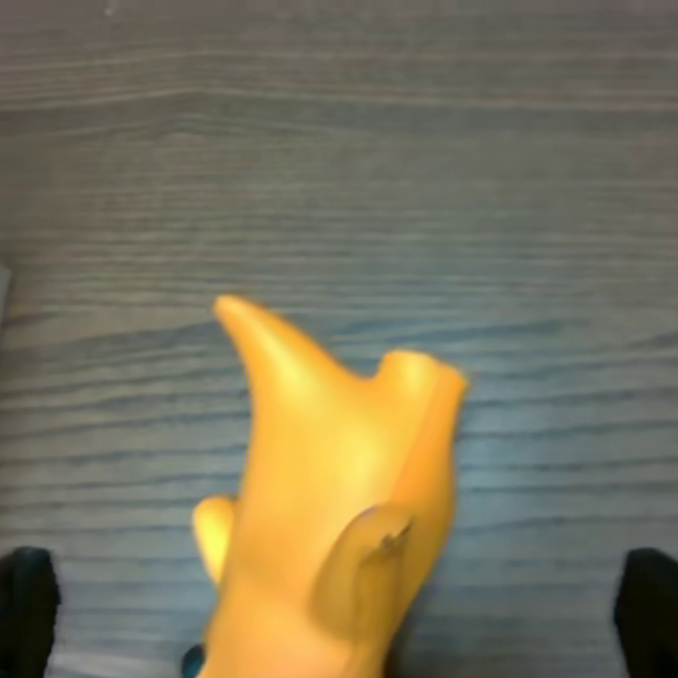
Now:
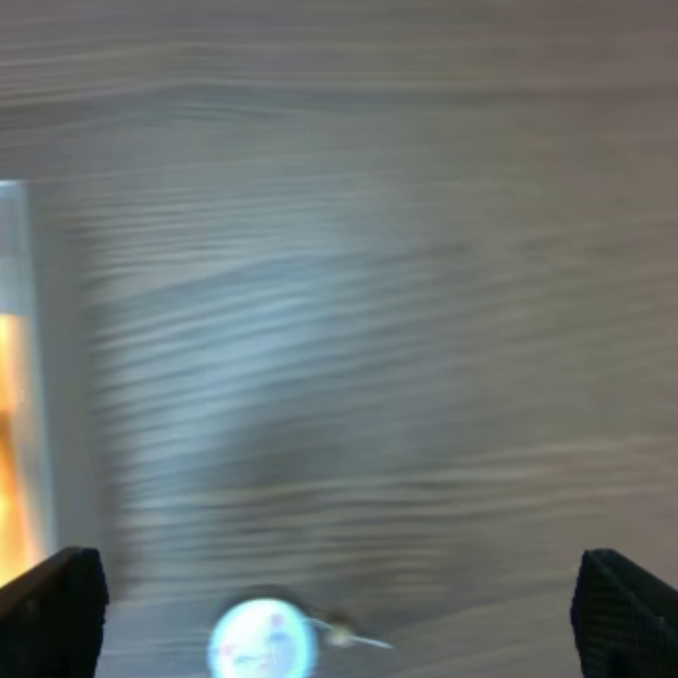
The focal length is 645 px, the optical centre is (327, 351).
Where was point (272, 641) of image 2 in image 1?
out of view
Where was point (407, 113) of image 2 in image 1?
[485, 139]
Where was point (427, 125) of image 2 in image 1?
[513, 155]
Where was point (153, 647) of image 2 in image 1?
out of view
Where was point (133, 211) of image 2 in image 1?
[95, 237]
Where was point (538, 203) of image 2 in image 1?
out of view
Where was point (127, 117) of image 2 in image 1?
[119, 130]
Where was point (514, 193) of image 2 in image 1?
[646, 256]
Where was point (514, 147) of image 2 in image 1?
[651, 191]
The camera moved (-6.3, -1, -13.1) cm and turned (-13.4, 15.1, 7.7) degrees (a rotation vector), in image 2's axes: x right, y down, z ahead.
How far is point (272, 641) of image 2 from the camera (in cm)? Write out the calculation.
Match in image 1: out of view, so can't triangulate
Depth ≈ 32.4 cm
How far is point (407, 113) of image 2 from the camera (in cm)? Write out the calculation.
Match in image 1: (485, 139)
Lens distortion: small
Without the rotation = (485, 139) rotated by (13.4, -15.1, -7.7) degrees = (277, -48)
Parallax in y = -48 − 113 = -161 px
Pixels from centre = -48 − 351 = -399 px
Depth = (focal length × move down − pixels from centre × move ahead) / parallax = (645 × (-1) − (-399) × (-13.1)) / (-161) = (-645 − 5226.9) / (-161) = -5871.9 / (-161) = 36.5 cm
